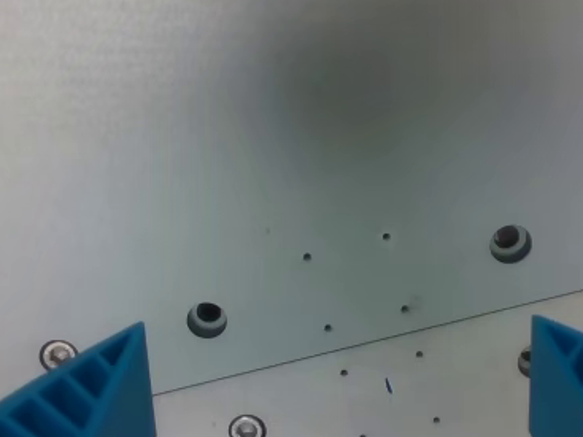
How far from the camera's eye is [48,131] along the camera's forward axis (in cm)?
40.1

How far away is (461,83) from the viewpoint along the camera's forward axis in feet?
1.28

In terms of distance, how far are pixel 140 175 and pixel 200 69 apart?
53 millimetres

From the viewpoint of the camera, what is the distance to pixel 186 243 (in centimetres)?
42.0

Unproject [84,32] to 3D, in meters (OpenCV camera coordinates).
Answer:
(-0.080, -0.072, 0.386)

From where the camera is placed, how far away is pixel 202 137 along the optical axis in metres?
0.40

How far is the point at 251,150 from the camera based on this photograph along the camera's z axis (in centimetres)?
40.3

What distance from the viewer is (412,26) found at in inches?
15.07

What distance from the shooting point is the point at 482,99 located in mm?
393

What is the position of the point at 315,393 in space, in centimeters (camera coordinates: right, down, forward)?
(1.1, 8.2, 44.7)

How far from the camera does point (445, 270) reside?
16.64 inches

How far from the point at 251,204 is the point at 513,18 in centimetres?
13.1

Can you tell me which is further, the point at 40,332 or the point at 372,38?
the point at 40,332

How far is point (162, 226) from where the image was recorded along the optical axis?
1.367 feet

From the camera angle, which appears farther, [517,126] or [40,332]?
[40,332]

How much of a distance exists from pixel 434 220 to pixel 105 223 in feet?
0.46

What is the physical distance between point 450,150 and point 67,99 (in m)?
0.16

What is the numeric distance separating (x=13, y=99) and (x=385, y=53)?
15.0 cm

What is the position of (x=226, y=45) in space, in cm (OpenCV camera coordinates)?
(-2.6, -6.8, 38.7)

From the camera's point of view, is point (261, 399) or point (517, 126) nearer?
point (517, 126)

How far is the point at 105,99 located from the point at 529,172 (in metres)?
0.18
